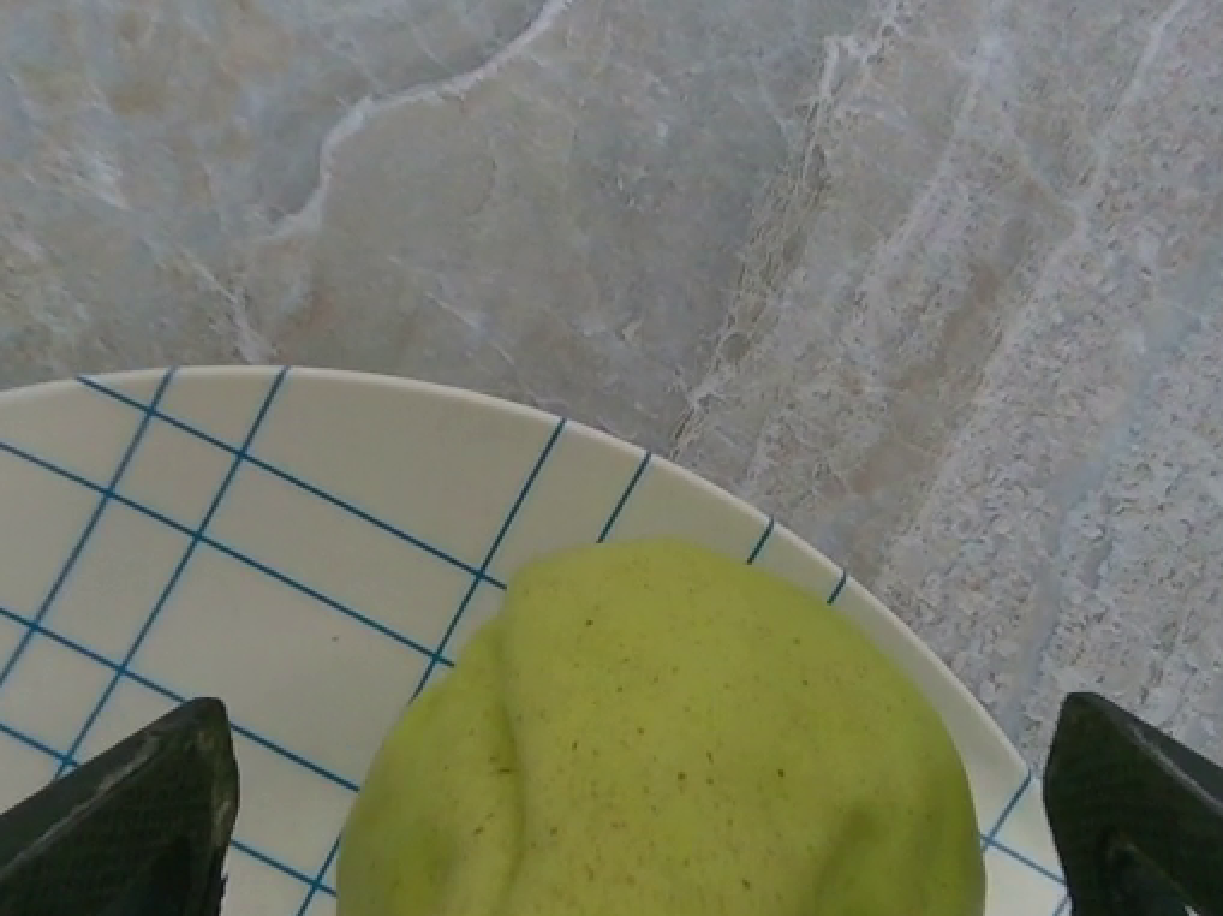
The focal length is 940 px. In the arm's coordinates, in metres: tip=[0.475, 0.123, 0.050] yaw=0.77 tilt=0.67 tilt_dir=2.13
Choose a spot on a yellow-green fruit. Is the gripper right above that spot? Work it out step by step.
Yellow-green fruit: pixel (664, 789)
Where the gripper would land: (644, 749)
Offset right in the picture ≈ -0.004 m
Offset up in the picture ≈ 0.001 m
Picture right, in the arm's axes = (cos(yaw), sin(yaw)) = (cos(0.77), sin(0.77)) = (0.718, 0.696)
Picture up, in the arm's axes = (-sin(yaw), cos(yaw)) = (-0.696, 0.718)
Move = offset right × picture right + offset up × picture up = -0.004 × (0.718, 0.696) + 0.001 × (-0.696, 0.718) = (-0.004, -0.002) m
Target = tip + move = (0.475, 0.123) + (-0.004, -0.002) = (0.471, 0.121) m
Distance to move = √((-0.004)² + (-0.002)²) = 0.004 m
Lined up (within 0.02 m)? 0.004 < 0.02, so yes
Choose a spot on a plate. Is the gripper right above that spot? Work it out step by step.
Plate: pixel (135, 525)
Where the gripper would land: (644, 749)
Offset right in the picture ≈ -0.063 m
Offset up in the picture ≈ 0.024 m
Picture right, in the arm's axes = (cos(yaw), sin(yaw)) = (cos(0.77), sin(0.77)) = (0.718, 0.696)
Picture up, in the arm's axes = (-sin(yaw), cos(yaw)) = (-0.696, 0.718)
Move = offset right × picture right + offset up × picture up = -0.063 × (0.718, 0.696) + 0.024 × (-0.696, 0.718) = (-0.062, -0.027) m
Target = tip + move = (0.475, 0.123) + (-0.062, -0.027) = (0.413, 0.096) m
Distance to move = √((-0.062)² + (-0.027)²) = 0.068 m
Lined up (within 0.02 m)? 0.068 ≥ 0.02, so no
